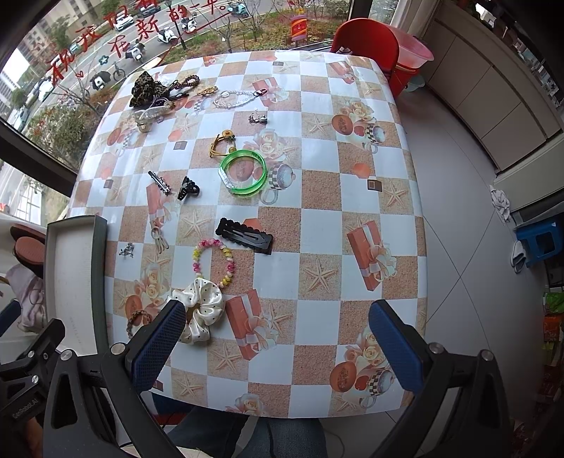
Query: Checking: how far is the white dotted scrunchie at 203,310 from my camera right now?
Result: around 0.276 metres
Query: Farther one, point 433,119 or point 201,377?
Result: point 433,119
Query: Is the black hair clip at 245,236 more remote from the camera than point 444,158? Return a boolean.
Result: false
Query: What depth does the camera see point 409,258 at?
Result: around 0.295 metres
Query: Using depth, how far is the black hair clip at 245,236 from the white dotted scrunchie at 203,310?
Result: around 0.122 metres
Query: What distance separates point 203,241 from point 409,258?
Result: around 0.319 metres
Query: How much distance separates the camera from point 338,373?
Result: around 0.270 metres
